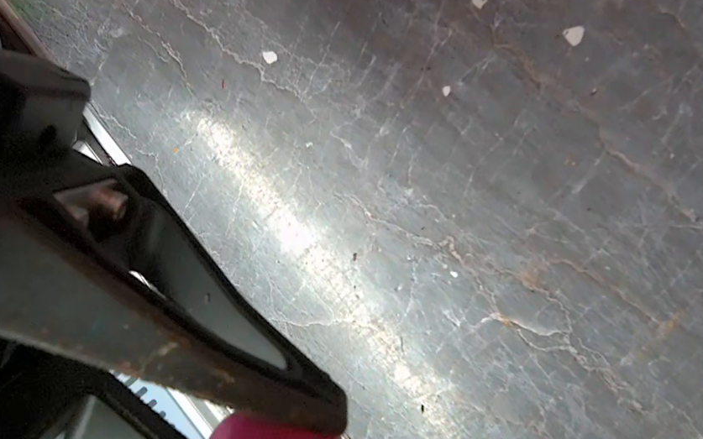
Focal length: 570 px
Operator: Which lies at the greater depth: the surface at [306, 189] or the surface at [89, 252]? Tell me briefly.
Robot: The surface at [306, 189], I'd say.
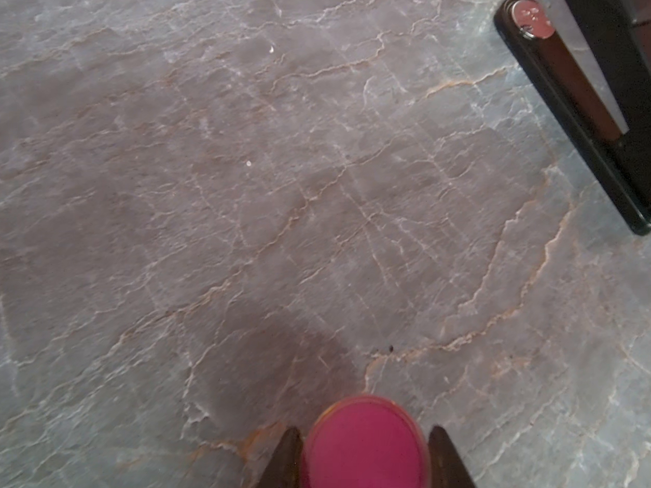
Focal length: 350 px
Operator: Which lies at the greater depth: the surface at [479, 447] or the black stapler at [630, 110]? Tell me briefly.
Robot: The black stapler at [630, 110], I'd say.
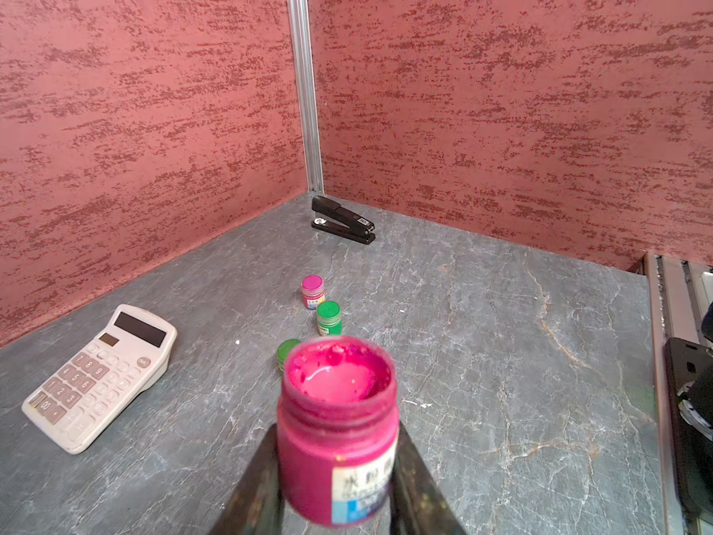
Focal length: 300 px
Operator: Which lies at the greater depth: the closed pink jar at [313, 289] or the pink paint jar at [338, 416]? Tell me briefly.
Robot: The closed pink jar, I'd say.
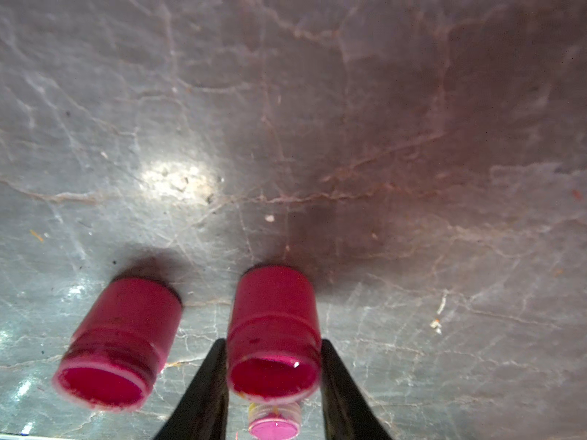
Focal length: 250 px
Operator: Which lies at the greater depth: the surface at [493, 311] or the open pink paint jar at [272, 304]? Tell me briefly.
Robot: The surface at [493, 311], I'd say.
